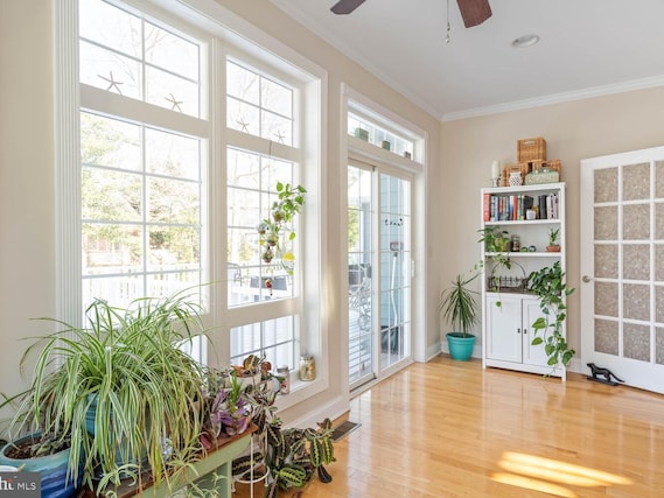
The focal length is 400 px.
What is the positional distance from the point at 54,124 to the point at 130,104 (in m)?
0.38

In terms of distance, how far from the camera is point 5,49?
1.41 metres

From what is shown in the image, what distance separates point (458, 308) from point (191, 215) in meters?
3.44

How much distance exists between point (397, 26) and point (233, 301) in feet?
7.16

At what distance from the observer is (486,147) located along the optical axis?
461 cm

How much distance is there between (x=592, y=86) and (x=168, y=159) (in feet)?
13.3

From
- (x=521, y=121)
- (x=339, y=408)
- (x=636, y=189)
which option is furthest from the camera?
(x=521, y=121)

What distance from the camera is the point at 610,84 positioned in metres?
3.89

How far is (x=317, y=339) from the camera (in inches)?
113

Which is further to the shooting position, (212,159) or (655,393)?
(655,393)

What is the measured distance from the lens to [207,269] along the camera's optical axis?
2188 mm

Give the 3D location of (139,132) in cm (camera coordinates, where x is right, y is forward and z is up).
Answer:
(-92, 193, 56)

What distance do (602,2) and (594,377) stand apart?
316cm

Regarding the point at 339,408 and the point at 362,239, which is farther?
the point at 362,239

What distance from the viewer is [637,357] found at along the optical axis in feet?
11.9

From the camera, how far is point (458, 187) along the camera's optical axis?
15.7 feet

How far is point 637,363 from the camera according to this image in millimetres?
3604

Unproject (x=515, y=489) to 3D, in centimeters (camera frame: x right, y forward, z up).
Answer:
(97, 213, -127)

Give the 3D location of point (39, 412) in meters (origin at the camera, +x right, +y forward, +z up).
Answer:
(-0.95, 1.31, -0.53)

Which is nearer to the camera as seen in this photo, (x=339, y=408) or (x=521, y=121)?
(x=339, y=408)

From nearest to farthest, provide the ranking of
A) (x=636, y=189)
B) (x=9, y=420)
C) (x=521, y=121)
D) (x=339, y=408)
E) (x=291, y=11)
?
(x=9, y=420), (x=291, y=11), (x=339, y=408), (x=636, y=189), (x=521, y=121)

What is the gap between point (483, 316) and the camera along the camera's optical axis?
4.28m

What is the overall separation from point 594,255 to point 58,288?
14.1 ft
